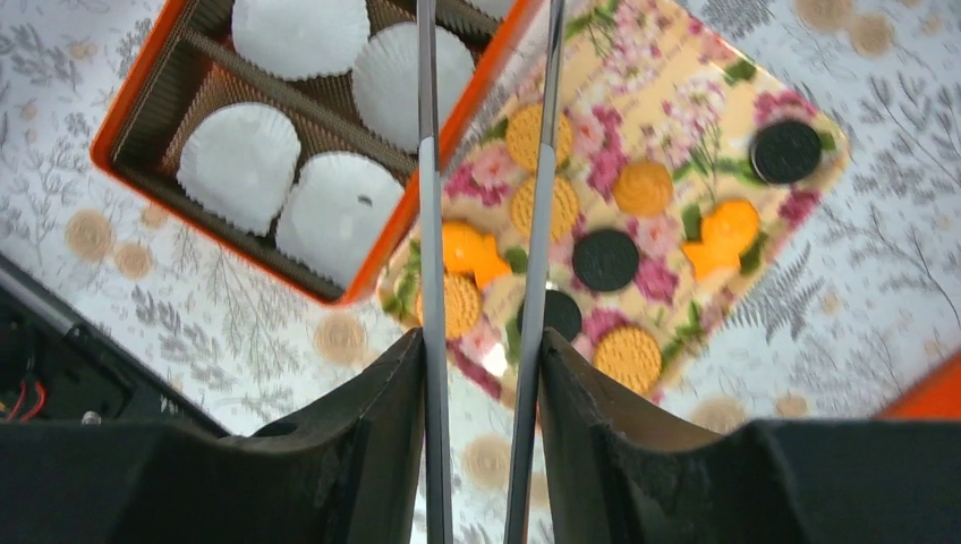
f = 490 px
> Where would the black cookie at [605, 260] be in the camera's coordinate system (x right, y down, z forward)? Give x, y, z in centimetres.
8.4, -1.2, 34.2
